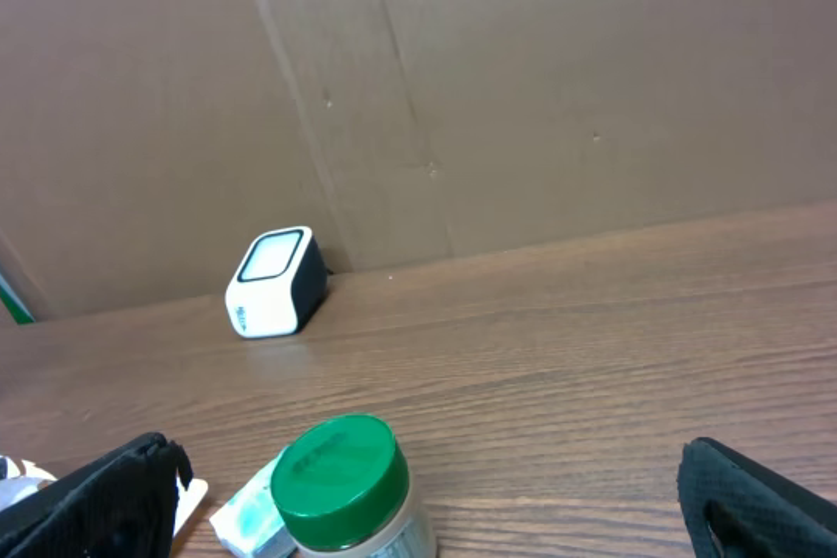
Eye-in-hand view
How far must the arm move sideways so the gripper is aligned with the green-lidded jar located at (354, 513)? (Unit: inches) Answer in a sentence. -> The side offset from the fingertips to the green-lidded jar located at (354, 513) works out to 1.5 inches to the left.
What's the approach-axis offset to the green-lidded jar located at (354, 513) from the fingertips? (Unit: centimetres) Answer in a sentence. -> Counting only the direction the gripper points, the green-lidded jar located at (354, 513) is ahead of the jaw tips by 8.7 centimetres.
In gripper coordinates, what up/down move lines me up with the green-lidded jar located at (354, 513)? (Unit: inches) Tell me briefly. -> It's 4.6 inches down in the gripper's frame.
